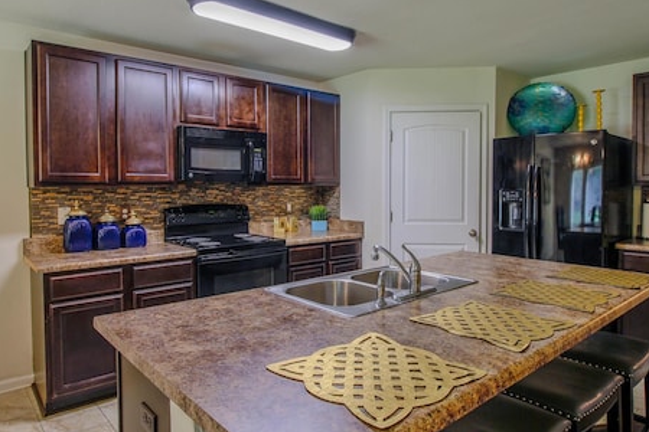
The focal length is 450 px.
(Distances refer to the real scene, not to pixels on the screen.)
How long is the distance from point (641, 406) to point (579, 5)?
2369mm

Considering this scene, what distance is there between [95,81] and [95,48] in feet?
1.54

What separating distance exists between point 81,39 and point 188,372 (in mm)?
2890

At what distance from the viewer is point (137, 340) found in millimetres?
1305

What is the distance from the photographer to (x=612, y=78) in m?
3.79

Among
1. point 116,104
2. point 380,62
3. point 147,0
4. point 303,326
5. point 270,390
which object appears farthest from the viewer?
point 380,62

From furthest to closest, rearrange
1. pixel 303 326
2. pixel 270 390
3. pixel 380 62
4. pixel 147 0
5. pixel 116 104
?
pixel 380 62, pixel 116 104, pixel 147 0, pixel 303 326, pixel 270 390

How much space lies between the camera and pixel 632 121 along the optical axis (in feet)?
11.4

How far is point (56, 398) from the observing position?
2589mm

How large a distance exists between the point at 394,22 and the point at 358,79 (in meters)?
1.28

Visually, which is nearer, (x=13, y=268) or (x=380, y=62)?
(x=13, y=268)

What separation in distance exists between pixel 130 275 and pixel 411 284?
1817 mm

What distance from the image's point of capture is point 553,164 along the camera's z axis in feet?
11.1

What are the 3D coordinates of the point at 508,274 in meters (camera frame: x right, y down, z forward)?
(0.89, 0.28, 2.17)

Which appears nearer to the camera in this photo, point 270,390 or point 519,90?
point 270,390

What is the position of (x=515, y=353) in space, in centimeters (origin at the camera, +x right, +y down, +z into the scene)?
(50, 36, 118)

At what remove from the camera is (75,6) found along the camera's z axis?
259 centimetres

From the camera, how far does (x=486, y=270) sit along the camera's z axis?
228 centimetres

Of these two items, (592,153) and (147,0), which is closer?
(147,0)

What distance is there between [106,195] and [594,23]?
136 inches

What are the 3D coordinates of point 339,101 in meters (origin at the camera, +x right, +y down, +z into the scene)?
(0.15, -1.08, 4.27)

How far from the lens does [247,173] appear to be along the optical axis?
141 inches

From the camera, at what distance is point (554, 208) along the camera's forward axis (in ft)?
11.1
